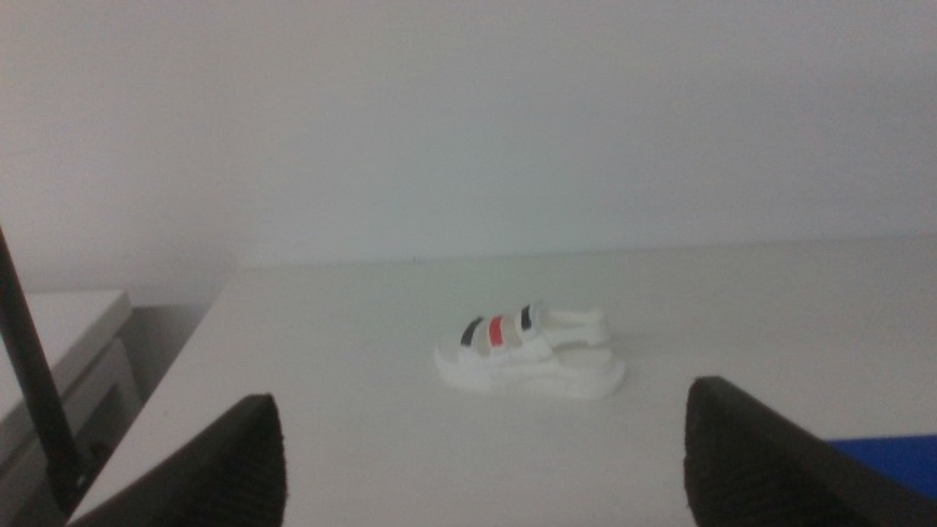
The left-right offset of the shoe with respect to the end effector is 4 cm right.
